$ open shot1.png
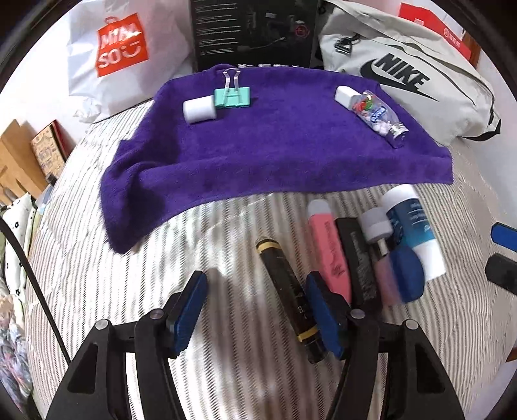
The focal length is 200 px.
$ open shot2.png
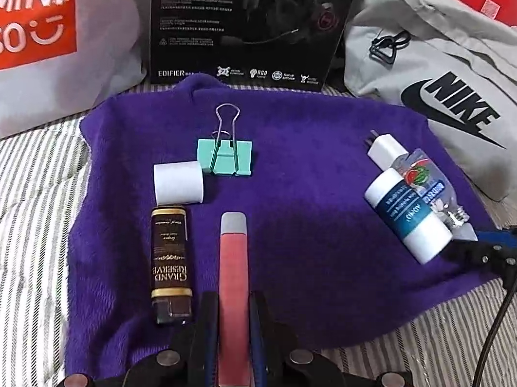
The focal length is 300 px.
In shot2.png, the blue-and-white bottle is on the right.
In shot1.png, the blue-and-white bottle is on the right.
